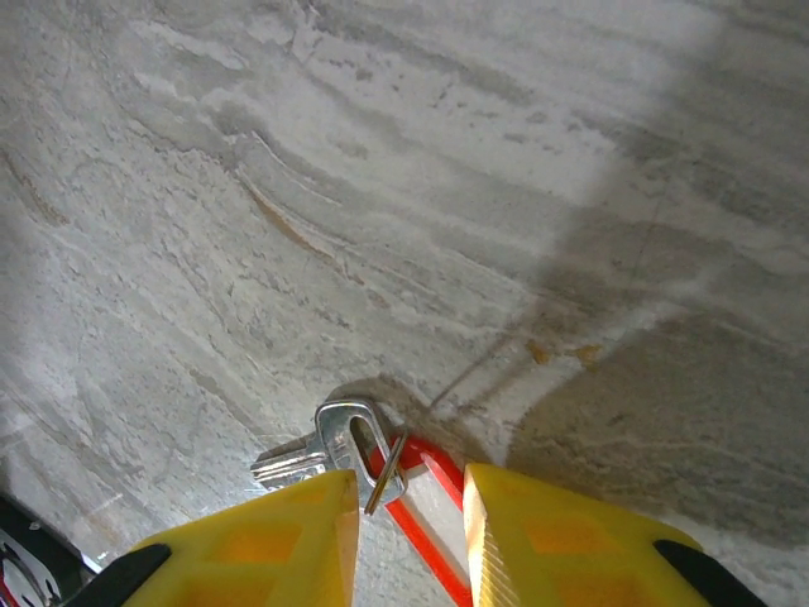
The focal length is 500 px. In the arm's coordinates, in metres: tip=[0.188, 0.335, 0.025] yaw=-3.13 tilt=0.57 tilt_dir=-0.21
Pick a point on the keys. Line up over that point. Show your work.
Keys: pixel (331, 445)
Going straight down, the gripper lands at: (433, 467)
Offset right in the image ≈ -0.026 m
Offset up in the image ≈ -0.003 m
Image right, in the arm's axes = (cos(yaw), sin(yaw)) = (cos(-3.13), sin(-3.13)) = (-1.000, -0.012)
Image up, in the arm's axes = (-sin(yaw), cos(yaw)) = (0.012, -1.000)
Move = offset right × image right + offset up × image up = -0.026 × (-1.000, -0.012) + (-0.003) × (0.012, -1.000) = (0.026, 0.003) m
New position = tip + move = (0.188, 0.335) + (0.026, 0.003) = (0.214, 0.338) m
Distance to move = √(0.026² + 0.003²) = 0.026 m
Lined up before moving (within 0.02 m)? 0.026 ≥ 0.02, so no
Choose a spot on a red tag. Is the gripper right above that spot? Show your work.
Red tag: pixel (424, 500)
Going straight down, the gripper lands at: (433, 467)
Offset right in the image ≈ -0.003 m
Offset up in the image ≈ -0.010 m
Image right, in the arm's axes = (cos(yaw), sin(yaw)) = (cos(-3.13), sin(-3.13)) = (-1.000, -0.012)
Image up, in the arm's axes = (-sin(yaw), cos(yaw)) = (0.012, -1.000)
Move = offset right × image right + offset up × image up = -0.003 × (-1.000, -0.012) + (-0.010) × (0.012, -1.000) = (0.003, 0.010) m
New position = tip + move = (0.188, 0.335) + (0.003, 0.010) = (0.191, 0.345) m
Distance to move = √(0.003² + 0.010²) = 0.010 m
Lined up (within 0.02 m)? 0.010 < 0.02, so yes
